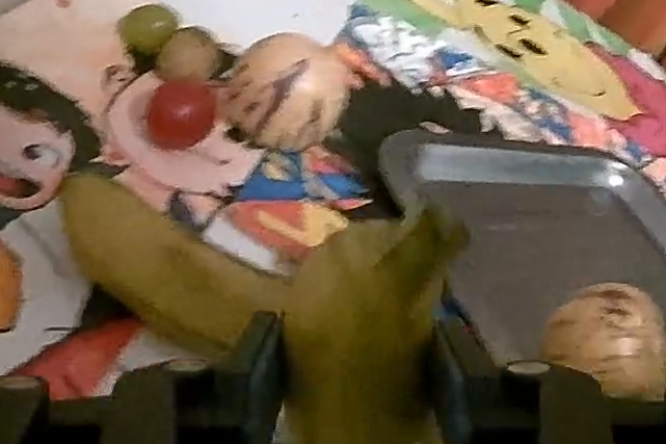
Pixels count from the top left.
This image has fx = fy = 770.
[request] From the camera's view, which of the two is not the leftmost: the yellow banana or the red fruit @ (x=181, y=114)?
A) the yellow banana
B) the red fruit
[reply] A
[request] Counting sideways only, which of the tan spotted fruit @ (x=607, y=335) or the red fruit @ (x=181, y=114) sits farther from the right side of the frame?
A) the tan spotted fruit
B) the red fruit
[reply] B
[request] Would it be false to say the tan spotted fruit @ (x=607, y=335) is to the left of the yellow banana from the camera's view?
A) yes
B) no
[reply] A
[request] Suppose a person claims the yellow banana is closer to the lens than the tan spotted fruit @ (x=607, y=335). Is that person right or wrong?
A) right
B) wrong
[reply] A
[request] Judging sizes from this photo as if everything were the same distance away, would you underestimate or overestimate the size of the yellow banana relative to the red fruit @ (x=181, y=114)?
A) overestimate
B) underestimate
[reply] A
